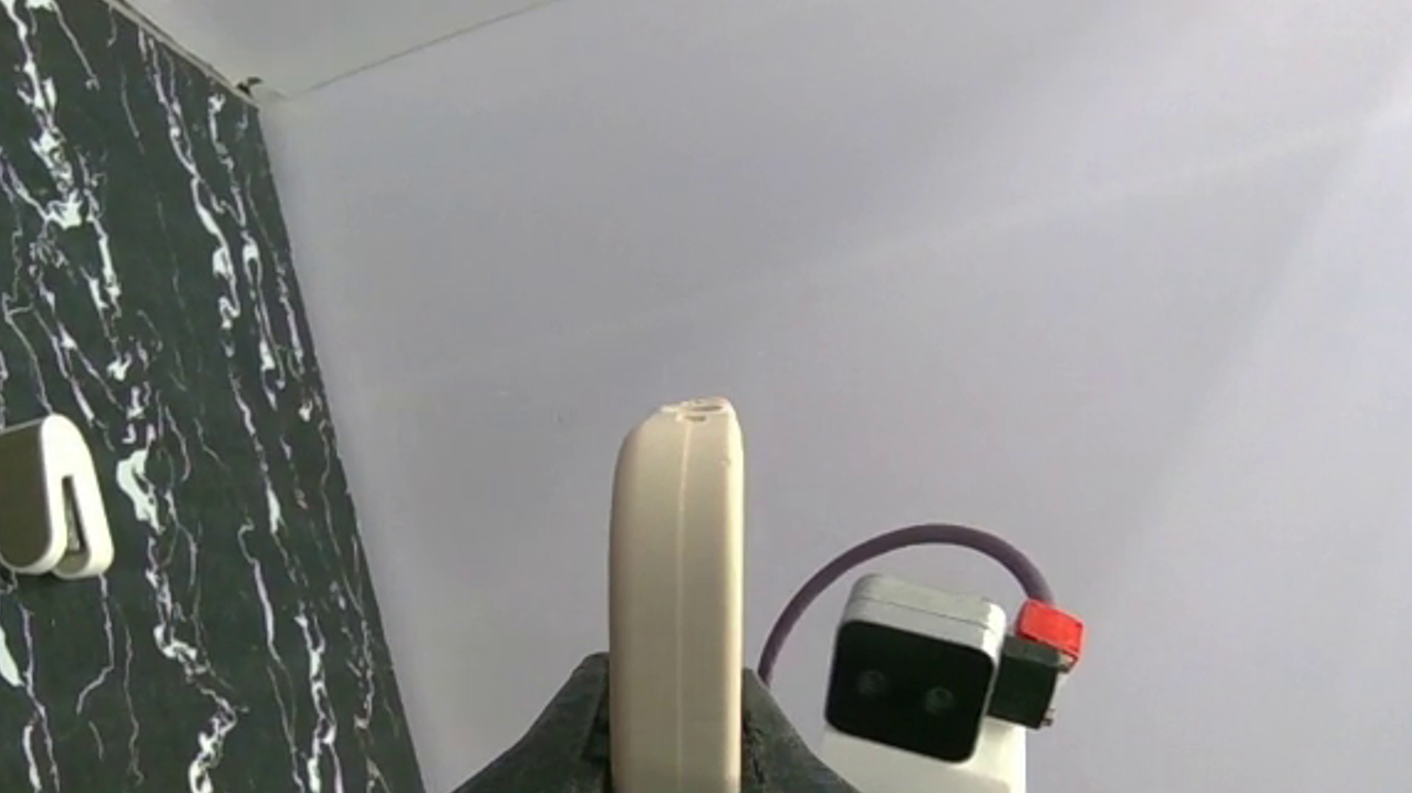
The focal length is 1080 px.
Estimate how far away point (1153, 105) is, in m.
0.70
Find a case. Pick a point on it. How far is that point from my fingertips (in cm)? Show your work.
Where the fingertips would meet: pixel (672, 688), depth ≈ 14.9 cm
Case: pixel (675, 578), depth ≈ 10.4 cm
Ahead = object depth - fingertip depth = 10.4 - 14.9 = -4.5 cm
Right of the fingertips ≈ 0.1 cm
Down from the fingertips ≈ -1.6 cm
Total distance = sqrt(ahead^2 + right^2 + down^2) = sqrt((-4.5)^2 + 0.1^2 + (-1.6)^2) = 4.8 cm
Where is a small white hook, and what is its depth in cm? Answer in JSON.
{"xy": [53, 491], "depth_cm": 42.9}
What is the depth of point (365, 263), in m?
0.80
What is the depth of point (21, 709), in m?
0.42
